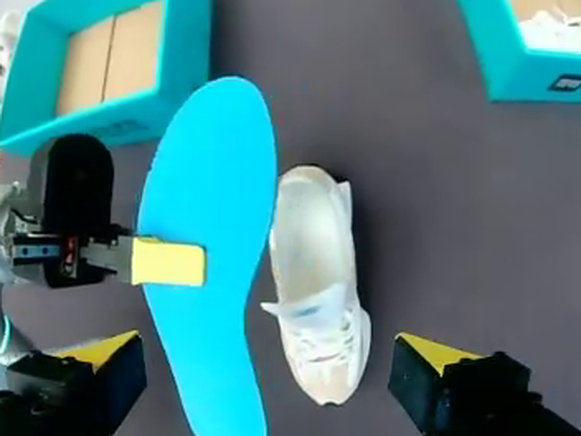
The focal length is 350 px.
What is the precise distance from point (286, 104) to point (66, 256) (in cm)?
36.2

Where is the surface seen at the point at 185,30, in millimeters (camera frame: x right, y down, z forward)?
(-142, -260, 415)

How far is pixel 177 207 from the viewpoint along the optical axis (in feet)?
0.642

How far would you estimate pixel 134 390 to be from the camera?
0.091 m

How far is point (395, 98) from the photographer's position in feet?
1.439

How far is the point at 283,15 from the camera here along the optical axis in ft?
1.578

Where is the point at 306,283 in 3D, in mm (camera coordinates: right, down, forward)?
(17, 70, 367)

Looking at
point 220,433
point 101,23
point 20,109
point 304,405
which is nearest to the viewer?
point 220,433

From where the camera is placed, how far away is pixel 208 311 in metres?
0.186

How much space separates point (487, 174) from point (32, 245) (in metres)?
0.486

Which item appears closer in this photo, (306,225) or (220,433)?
(220,433)

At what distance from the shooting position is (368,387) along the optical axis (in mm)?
419

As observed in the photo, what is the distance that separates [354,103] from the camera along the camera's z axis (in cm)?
45.0

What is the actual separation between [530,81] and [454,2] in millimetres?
194

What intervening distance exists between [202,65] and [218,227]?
37.8 centimetres

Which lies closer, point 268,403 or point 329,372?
point 329,372

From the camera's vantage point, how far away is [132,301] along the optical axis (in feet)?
1.648

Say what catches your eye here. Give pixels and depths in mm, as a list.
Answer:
- insole (213, 250): 186 mm
